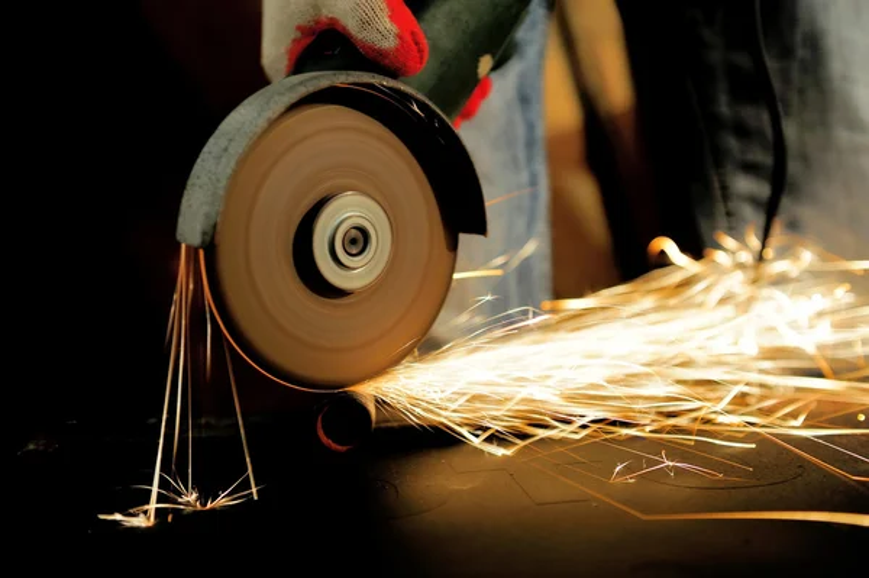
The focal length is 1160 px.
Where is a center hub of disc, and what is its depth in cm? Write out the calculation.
Position in the image: (352, 241)
Endpoints: (351, 291), (354, 191)
Apparent size = √((354 - 351)² + (291 - 191)²) = 100 px
True size ≈ 4.3 cm
Depth = focal length · true size / apparent size = 1160 · 4.3 / 100 = 49.9 cm
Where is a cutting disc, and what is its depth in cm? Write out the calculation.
Position in the image: (329, 249)
Endpoints: (329, 105), (329, 386)
Apparent size = 386 - 105 = 281 px
True size ≈ 12.2 cm
Depth = focal length · true size / apparent size = 1160 · 12.2 / 281 = 50.4 cm
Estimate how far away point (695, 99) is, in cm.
69.2
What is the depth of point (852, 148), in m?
0.680
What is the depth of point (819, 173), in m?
0.682
